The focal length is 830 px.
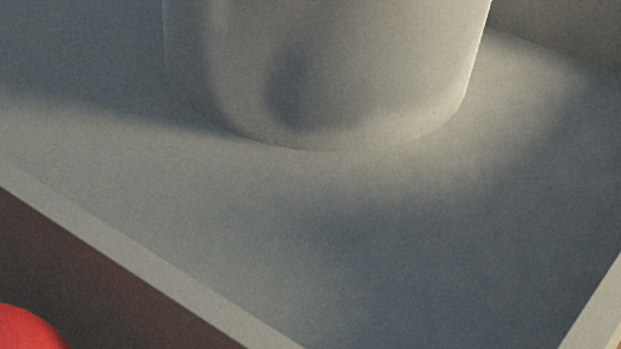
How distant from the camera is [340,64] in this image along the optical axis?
0.431 metres

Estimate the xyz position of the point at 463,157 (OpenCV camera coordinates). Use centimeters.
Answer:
(8.5, -0.9, 47.6)

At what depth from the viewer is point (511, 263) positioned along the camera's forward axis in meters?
0.411

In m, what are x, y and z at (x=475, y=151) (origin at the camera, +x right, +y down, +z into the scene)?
(0.093, -0.013, 0.482)

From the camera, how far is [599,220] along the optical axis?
0.444 metres

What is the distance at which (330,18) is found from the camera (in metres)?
0.414

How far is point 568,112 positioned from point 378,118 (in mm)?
136

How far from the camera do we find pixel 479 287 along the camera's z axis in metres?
0.396

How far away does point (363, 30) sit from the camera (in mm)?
420

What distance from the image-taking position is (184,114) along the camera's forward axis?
1.588ft

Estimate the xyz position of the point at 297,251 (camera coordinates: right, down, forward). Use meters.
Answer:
(-0.006, 0.037, 0.403)

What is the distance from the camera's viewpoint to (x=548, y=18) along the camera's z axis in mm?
575

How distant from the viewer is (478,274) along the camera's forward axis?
403mm
